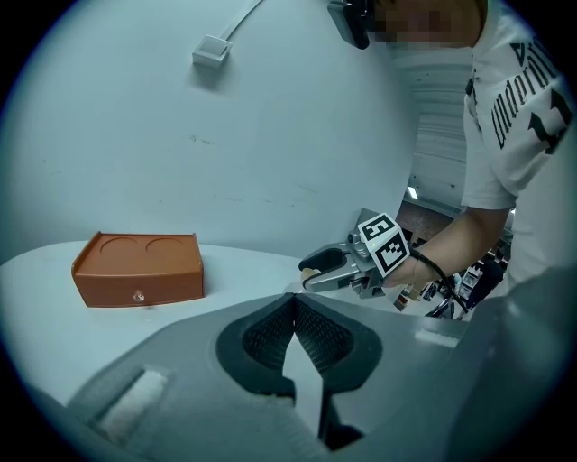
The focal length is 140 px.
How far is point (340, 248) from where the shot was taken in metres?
0.27

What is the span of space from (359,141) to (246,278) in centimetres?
87.4

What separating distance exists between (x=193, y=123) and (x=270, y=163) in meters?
0.28

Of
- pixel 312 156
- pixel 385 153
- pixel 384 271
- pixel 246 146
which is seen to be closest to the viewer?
pixel 384 271

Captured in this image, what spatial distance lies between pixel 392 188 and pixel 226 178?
1440mm

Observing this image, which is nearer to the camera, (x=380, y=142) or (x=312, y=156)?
(x=312, y=156)

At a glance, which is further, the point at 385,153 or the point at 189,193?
the point at 385,153

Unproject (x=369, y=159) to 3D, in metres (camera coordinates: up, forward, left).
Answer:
(0.456, 0.759, -0.517)

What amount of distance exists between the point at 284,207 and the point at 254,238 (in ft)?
0.57

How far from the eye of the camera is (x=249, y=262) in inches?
16.53

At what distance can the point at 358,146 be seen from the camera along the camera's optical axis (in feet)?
2.18

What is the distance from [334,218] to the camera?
0.77 meters

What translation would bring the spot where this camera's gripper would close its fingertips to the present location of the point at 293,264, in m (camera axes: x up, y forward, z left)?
(-0.078, 0.380, -0.006)

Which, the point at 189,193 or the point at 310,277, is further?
the point at 189,193

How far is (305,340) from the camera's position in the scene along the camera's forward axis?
0.09 m

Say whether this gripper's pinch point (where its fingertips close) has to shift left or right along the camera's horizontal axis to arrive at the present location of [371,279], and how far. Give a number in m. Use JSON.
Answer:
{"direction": "right", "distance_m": 0.137}

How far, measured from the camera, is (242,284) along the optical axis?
1.043 ft

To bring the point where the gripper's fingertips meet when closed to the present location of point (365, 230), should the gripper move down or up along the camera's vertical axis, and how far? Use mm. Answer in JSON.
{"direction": "up", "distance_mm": 51}

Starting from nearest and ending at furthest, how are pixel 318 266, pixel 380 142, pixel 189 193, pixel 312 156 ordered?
1. pixel 318 266
2. pixel 189 193
3. pixel 312 156
4. pixel 380 142

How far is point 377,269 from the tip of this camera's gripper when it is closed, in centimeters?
16.9

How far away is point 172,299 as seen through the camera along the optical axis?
0.19 meters

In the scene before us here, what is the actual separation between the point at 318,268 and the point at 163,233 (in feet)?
1.54

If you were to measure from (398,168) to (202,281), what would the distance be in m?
1.66

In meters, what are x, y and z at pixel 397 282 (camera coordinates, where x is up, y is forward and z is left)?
(-0.108, 0.222, -0.215)

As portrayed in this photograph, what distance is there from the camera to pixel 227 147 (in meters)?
0.36

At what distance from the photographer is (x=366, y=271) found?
206 millimetres

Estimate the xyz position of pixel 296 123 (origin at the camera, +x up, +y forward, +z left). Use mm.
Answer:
(400, 438, -24)
